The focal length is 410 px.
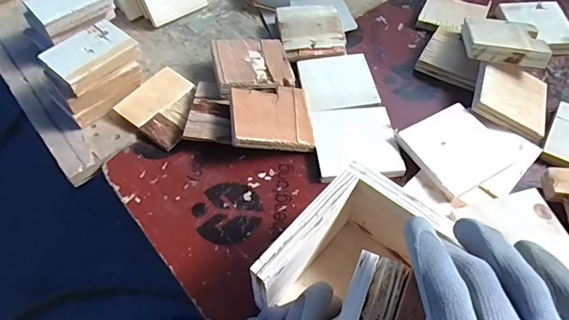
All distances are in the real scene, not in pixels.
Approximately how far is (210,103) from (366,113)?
0.597 feet

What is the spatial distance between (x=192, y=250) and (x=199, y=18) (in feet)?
1.173

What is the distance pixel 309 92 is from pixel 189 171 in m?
0.173

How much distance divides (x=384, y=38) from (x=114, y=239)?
88.1cm

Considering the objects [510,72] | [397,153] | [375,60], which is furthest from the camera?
[375,60]

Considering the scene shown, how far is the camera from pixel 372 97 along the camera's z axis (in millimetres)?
482

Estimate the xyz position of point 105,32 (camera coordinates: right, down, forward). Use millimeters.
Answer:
(-209, -148, 472)

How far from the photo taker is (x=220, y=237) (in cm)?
39.5

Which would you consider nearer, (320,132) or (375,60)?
(320,132)

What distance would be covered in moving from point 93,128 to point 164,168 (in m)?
0.110

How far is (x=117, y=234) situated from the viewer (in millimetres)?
1088

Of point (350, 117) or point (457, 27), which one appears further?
point (457, 27)

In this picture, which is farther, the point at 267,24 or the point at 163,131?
the point at 267,24

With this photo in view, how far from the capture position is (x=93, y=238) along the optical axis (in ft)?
3.590

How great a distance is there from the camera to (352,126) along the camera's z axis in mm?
456

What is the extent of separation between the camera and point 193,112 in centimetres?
46.0

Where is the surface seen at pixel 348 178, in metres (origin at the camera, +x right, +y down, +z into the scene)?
(0.051, 0.014, 0.324)

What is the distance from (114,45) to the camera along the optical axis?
46.4 cm

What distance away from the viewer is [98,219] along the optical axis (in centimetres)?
109.6

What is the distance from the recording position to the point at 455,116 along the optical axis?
1.469 feet

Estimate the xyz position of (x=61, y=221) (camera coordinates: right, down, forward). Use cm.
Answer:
(-59.7, 16.6, 108.4)

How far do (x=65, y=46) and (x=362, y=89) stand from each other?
349 millimetres

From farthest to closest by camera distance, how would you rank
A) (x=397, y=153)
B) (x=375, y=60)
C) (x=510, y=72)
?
(x=375, y=60) > (x=510, y=72) > (x=397, y=153)
